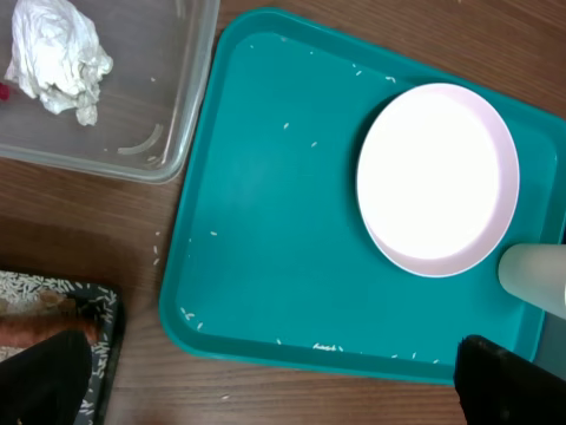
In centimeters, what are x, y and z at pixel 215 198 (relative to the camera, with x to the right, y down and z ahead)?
(-5.9, -1.2, 33.0)

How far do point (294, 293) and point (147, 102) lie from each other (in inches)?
8.27

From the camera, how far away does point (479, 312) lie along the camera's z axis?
420 mm

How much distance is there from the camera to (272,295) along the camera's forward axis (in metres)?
0.352

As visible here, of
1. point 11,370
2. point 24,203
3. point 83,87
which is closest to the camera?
point 11,370

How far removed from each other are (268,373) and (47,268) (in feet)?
0.699

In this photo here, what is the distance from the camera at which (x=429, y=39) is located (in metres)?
0.385

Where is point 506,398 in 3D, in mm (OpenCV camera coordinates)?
(45, 37, 77)

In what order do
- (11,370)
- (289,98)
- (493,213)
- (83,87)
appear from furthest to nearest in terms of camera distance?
(493,213)
(289,98)
(83,87)
(11,370)

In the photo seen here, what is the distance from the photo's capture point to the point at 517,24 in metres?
0.414

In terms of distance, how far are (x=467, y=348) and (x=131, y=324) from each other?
11.56 inches

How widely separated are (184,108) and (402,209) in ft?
0.738

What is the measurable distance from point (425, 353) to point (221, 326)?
22.0 centimetres

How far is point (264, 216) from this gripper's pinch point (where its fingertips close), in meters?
0.251

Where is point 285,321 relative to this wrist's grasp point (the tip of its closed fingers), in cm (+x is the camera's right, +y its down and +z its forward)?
(0.6, 6.8, 26.3)

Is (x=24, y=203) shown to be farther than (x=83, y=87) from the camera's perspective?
Yes

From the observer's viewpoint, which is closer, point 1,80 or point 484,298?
point 1,80

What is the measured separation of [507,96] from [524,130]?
0.138ft

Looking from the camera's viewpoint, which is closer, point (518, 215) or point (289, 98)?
point (289, 98)

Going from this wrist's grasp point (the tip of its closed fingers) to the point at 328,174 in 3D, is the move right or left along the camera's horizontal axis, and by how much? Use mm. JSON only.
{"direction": "right", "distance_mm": 45}

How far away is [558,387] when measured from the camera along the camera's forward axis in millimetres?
67

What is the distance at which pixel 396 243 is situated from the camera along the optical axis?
14.90 inches

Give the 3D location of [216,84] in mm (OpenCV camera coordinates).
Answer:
(-56, -107, 319)

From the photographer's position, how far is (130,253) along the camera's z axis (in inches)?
12.47

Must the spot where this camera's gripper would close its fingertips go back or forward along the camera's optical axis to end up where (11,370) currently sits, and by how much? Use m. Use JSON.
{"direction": "back", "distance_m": 0.027}

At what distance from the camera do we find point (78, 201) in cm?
30.3

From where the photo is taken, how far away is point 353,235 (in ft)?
1.215
